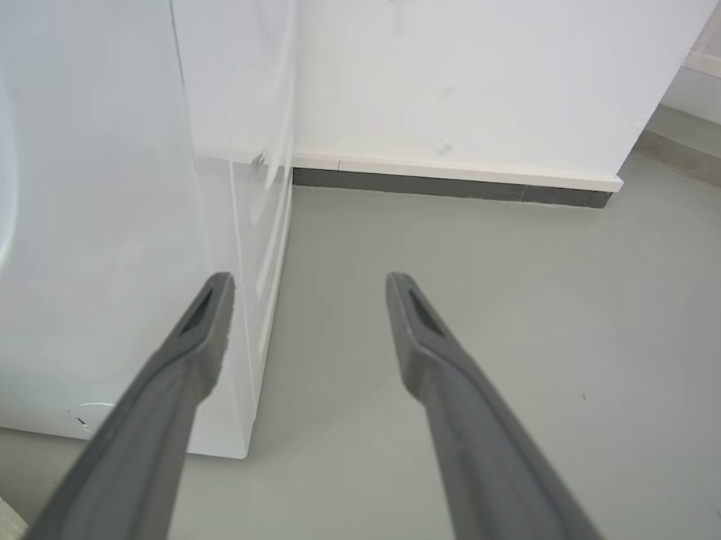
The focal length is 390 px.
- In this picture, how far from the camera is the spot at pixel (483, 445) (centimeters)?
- 6.8 centimeters
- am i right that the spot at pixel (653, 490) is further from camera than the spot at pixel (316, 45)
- No
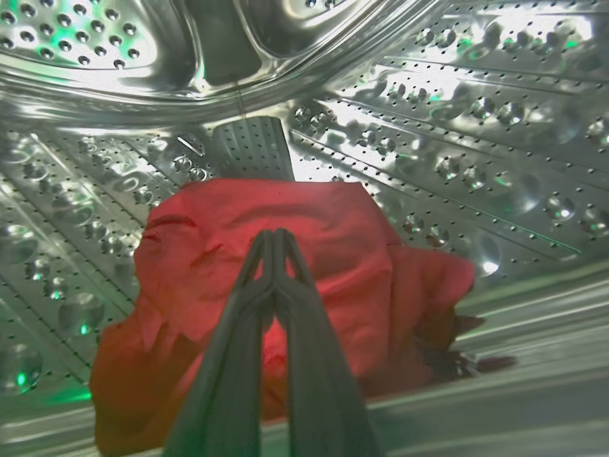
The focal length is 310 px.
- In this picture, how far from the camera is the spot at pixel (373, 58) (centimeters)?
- 28.8 centimeters
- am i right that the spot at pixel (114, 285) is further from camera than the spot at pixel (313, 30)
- No
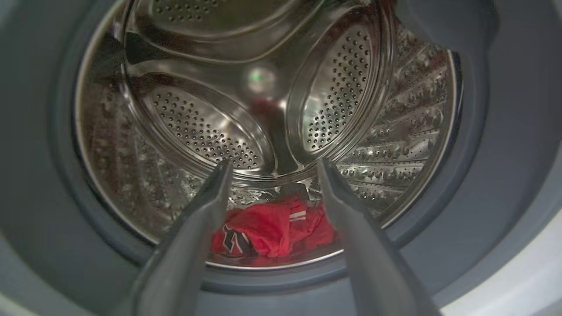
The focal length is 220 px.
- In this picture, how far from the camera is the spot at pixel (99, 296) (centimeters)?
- 13.5 centimeters
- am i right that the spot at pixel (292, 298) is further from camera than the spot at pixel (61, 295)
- Yes
